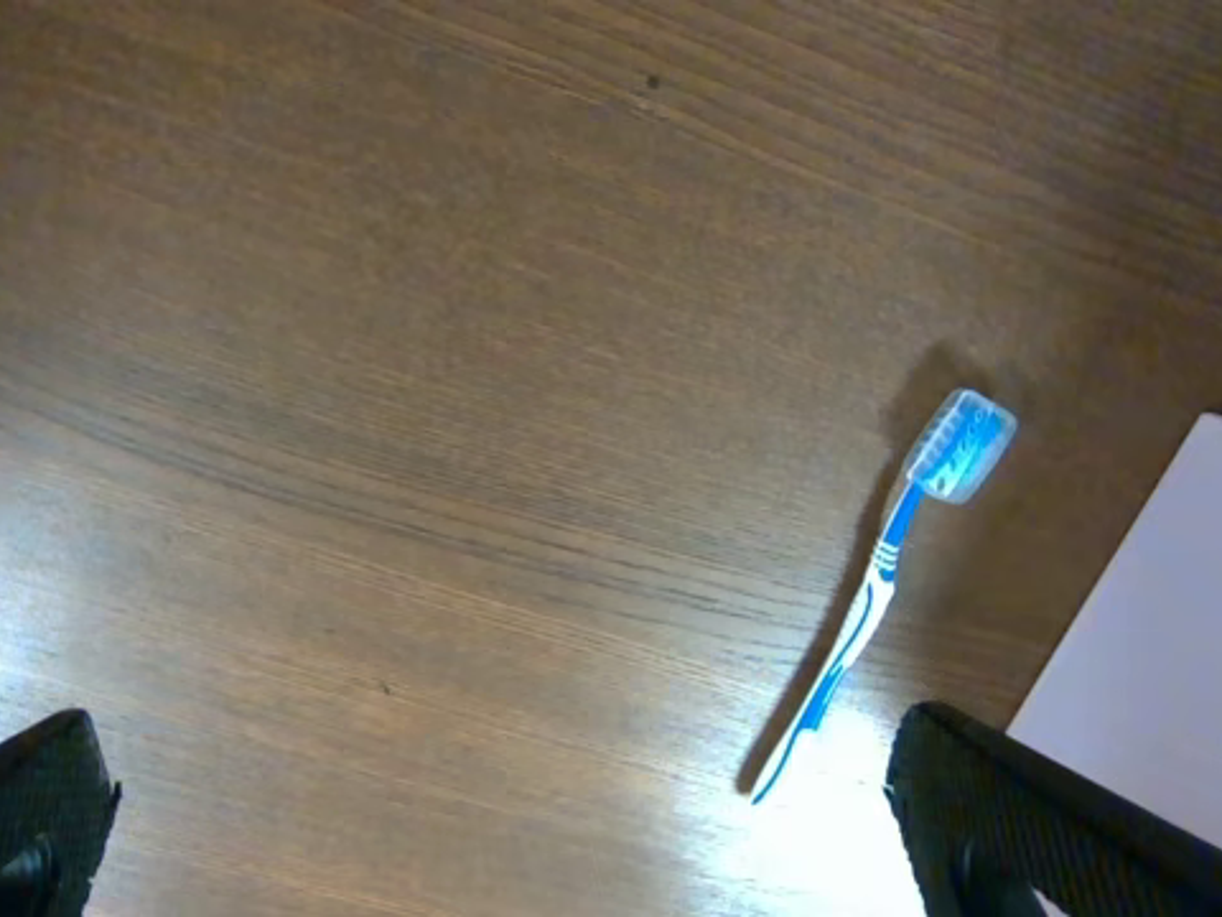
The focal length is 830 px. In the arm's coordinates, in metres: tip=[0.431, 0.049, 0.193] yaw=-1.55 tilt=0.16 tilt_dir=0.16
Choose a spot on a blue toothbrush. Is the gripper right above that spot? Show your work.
Blue toothbrush: at (968, 434)
Going straight down, the gripper lands at: (519, 385)
Error right in the image ≈ 0.151 m
Error up in the image ≈ -0.011 m
Image right, in the arm's axes = (cos(yaw), sin(yaw)) = (cos(-1.55), sin(-1.55)) = (0.021, -1.000)
Image up, in the arm's axes = (-sin(yaw), cos(yaw)) = (1.000, 0.021)
Move = error right × image right + error up × image up = 0.151 × (0.021, -1.000) + (-0.011) × (1.000, 0.021) = (-0.008, -0.151) m
Target = tip + move = (0.431, 0.049) + (-0.008, -0.151) = (0.423, -0.102) m
Distance to move = √((-0.008)² + (-0.151)²) = 0.151 m
Lined up (within 0.02 m)? 0.151 ≥ 0.02, so no
